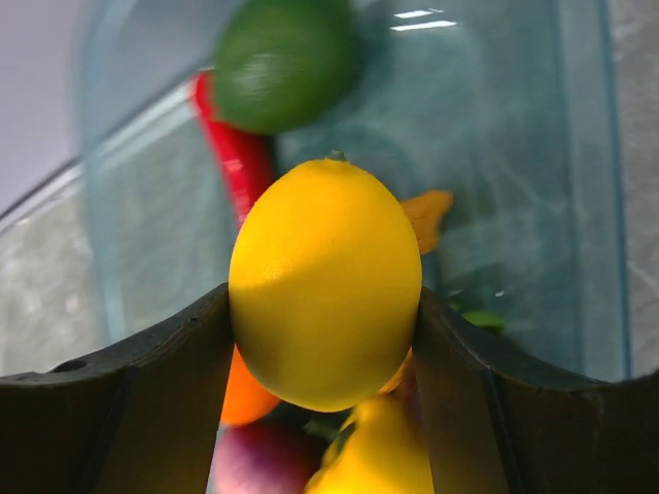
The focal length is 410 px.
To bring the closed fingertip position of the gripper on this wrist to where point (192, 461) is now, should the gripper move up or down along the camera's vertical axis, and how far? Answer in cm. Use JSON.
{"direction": "down", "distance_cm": 3.7}

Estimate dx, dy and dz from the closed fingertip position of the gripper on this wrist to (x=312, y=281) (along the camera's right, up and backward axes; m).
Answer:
(-0.002, 0.008, 0.034)

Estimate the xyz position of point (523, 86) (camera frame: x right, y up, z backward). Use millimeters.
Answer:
(92, 78, -198)

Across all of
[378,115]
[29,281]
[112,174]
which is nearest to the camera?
[378,115]

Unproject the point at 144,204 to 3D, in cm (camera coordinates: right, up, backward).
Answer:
(-15.1, 3.2, -31.4)

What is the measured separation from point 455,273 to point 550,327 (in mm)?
54

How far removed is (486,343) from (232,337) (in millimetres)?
83

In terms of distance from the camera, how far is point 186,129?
0.950 feet

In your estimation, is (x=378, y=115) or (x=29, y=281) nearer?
(x=378, y=115)

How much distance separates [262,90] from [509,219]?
0.14m

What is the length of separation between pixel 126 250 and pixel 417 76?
260mm

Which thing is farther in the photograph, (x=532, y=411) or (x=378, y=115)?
(x=378, y=115)

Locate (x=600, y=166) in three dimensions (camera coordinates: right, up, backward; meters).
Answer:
(0.124, 0.037, -0.189)

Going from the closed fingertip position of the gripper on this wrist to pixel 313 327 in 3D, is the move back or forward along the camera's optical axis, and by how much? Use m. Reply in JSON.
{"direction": "back", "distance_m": 0.033}

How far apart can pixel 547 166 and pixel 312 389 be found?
15.7 cm

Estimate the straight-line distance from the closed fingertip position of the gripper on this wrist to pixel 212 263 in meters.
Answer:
0.17

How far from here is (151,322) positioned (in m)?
0.32

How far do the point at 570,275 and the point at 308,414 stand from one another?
0.16 m

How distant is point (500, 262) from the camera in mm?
211

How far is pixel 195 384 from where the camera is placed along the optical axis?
0.340ft

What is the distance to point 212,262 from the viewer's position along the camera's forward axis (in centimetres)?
29.2

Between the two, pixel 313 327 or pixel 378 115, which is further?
pixel 378 115

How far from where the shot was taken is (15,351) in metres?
0.41

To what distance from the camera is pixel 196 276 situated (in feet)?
0.98

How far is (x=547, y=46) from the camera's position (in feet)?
0.63

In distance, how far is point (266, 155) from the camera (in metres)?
0.25

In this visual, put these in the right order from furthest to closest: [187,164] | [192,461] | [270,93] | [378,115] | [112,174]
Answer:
[112,174]
[187,164]
[378,115]
[270,93]
[192,461]
